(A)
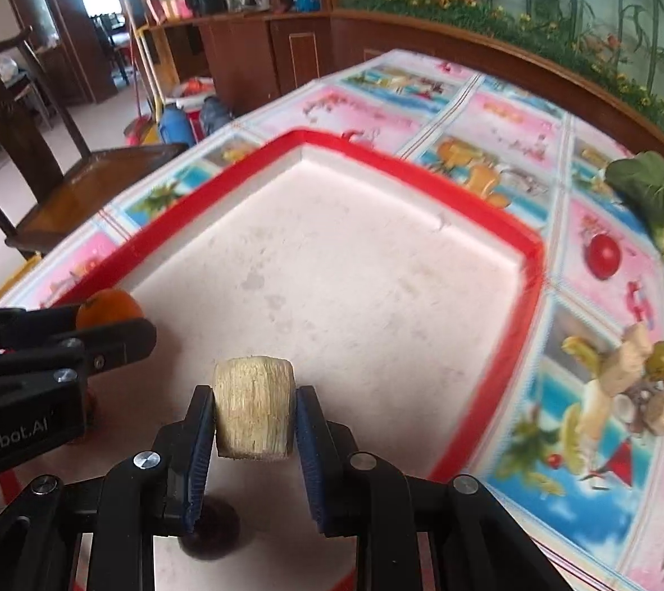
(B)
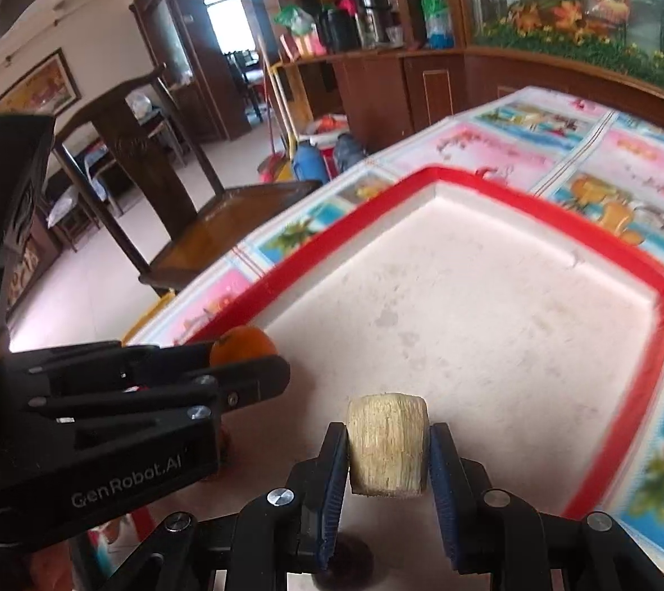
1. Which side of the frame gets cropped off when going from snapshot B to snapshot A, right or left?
left
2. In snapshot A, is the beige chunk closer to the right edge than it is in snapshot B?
no
